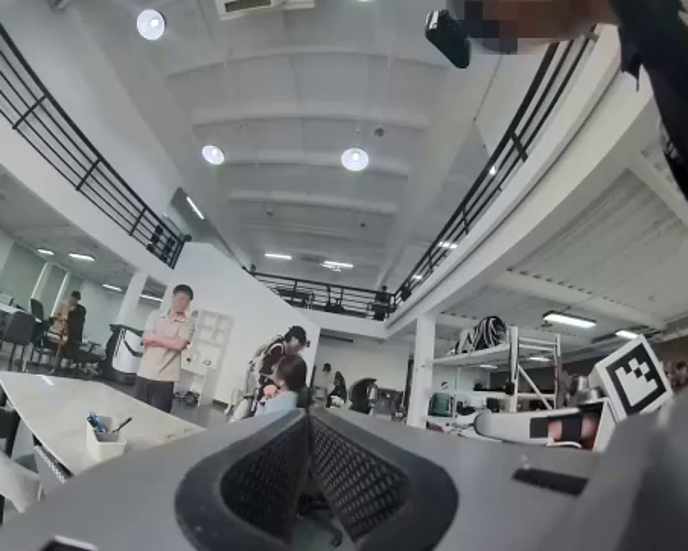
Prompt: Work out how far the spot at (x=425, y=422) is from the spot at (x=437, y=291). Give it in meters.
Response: 1.924 m

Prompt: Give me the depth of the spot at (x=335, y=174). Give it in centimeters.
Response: 551.3 cm

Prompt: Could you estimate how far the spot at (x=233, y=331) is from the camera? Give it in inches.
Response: 158.5 in

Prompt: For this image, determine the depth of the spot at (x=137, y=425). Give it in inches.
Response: 21.2 in

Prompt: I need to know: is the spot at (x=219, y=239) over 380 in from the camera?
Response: no

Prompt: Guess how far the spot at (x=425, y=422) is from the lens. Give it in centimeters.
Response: 299.3 cm

